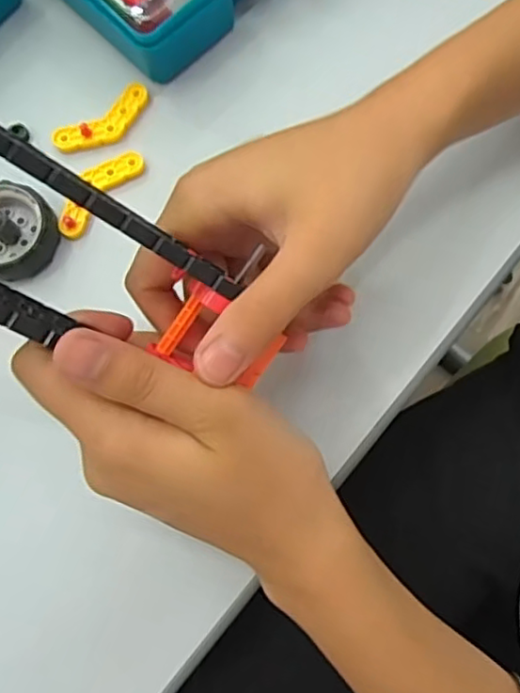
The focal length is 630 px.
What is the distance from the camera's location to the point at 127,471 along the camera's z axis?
225mm

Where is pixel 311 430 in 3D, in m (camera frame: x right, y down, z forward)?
(0.027, 0.042, 0.315)

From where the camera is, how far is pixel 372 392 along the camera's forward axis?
0.318 metres

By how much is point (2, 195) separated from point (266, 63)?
16.3 centimetres

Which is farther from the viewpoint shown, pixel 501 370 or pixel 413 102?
pixel 501 370

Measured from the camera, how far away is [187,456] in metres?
0.220

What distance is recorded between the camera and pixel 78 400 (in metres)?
0.221

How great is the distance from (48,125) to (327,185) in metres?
0.204

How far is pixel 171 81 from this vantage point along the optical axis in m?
0.357

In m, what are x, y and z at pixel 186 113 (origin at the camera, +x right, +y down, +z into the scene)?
(-0.041, -0.132, 0.355)

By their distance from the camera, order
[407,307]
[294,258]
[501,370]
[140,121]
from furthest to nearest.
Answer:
[501,370], [140,121], [407,307], [294,258]

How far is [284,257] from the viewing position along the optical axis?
0.728ft

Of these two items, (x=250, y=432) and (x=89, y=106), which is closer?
(x=250, y=432)

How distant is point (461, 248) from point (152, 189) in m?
0.170

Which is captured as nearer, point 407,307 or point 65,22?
point 407,307

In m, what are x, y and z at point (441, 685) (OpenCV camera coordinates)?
(0.074, 0.137, 0.251)

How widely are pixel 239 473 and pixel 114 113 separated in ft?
0.747

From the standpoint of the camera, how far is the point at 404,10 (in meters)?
0.368

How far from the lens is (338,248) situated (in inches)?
8.78

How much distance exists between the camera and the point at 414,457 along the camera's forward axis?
0.381m

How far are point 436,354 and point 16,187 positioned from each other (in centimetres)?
23.4

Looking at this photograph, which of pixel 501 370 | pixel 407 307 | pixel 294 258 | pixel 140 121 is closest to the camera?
pixel 294 258

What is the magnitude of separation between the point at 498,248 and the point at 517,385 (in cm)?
13.5
